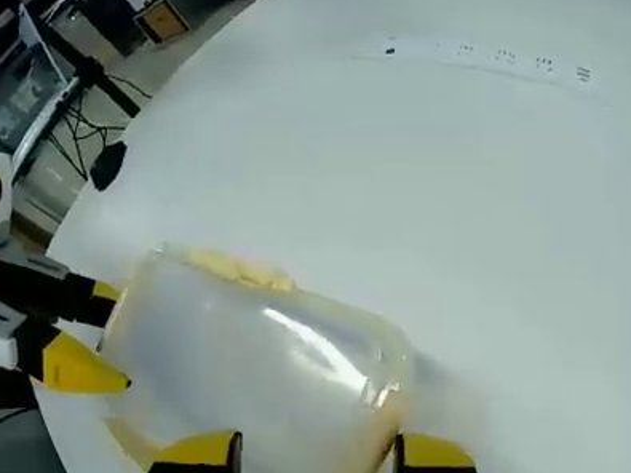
Now determine: the point at (x=101, y=224) or the table at pixel (x=563, y=214), which is farther from the camera?
point at (x=101, y=224)

Where along the depth axis is the point at (x=456, y=195), counting from the camera, in centimeters?
21

How far apart, point to point, are the point at (x=283, y=83) and the table at pixel (x=563, y=214), in centimeters?
33

Is the point at (x=283, y=83) less than 63 centimetres away from where the picture was taken?
yes

Check which of the point at (x=492, y=10) and the point at (x=440, y=88) is farther from the camera.
point at (x=492, y=10)

